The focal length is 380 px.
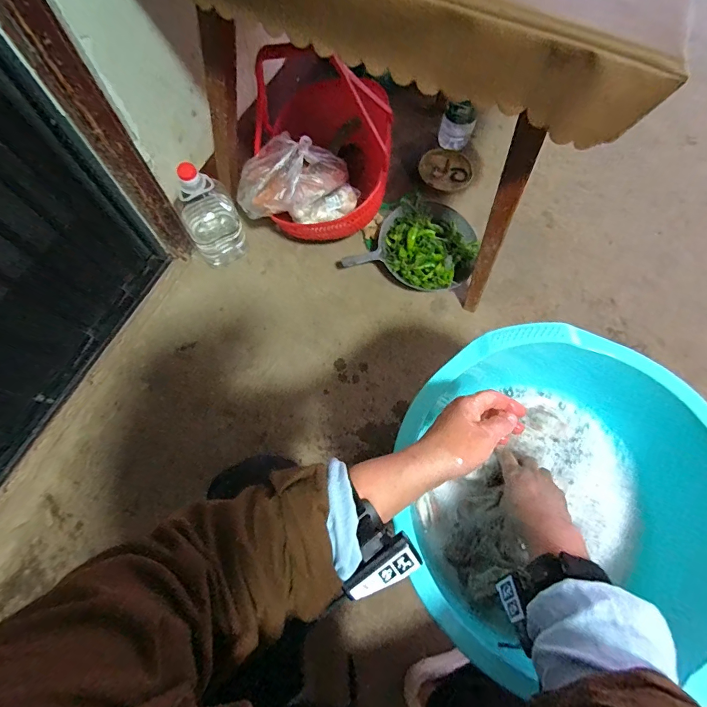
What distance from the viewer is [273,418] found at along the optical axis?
2.758 feet

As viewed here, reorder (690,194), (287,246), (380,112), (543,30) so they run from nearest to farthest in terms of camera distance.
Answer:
(543,30) < (380,112) < (287,246) < (690,194)

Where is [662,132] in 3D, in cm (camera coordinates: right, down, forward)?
(87.4, -62.5, 109.7)

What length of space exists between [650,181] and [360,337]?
0.922m

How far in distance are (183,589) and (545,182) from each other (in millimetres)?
1188

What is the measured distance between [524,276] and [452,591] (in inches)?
30.02

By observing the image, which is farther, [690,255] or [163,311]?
[690,255]

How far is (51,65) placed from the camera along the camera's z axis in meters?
0.507

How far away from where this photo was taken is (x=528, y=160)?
592mm

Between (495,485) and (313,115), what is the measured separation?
91.8cm

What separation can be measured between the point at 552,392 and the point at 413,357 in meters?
0.375

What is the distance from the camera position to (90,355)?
814 mm

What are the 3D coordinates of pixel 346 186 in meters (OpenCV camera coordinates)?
(-0.017, -0.388, 0.895)

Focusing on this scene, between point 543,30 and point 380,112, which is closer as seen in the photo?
point 543,30

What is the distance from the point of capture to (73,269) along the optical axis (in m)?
0.742

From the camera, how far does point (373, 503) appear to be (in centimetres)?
32.0

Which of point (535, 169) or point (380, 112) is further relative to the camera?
point (535, 169)

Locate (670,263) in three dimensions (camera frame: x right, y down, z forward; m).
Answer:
(0.813, -0.232, 0.997)

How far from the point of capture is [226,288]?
934 millimetres

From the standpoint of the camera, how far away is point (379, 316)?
913 millimetres

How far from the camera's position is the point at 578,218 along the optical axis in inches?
40.62

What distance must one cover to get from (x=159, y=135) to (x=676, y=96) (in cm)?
141.5

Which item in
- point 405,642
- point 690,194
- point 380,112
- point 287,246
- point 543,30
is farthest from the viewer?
point 690,194
